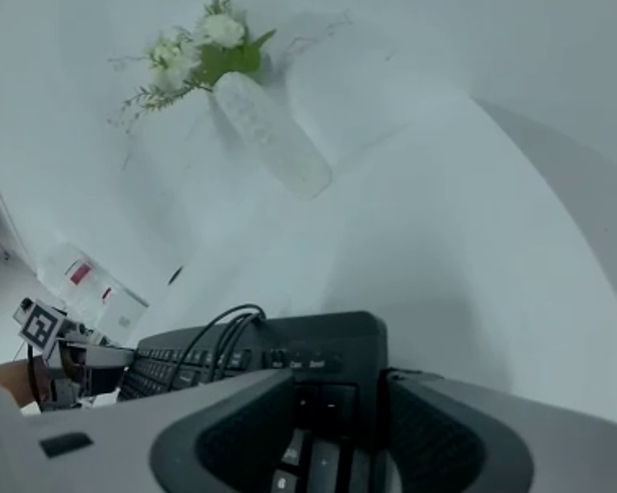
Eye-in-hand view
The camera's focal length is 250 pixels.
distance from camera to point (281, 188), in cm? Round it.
49 centimeters.
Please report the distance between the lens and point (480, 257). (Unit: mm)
154 millimeters.
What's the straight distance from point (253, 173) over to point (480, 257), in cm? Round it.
43 centimeters.
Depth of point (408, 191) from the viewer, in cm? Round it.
25 centimeters.
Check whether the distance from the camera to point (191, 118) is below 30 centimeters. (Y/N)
N.
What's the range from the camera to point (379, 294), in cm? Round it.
20 centimeters.
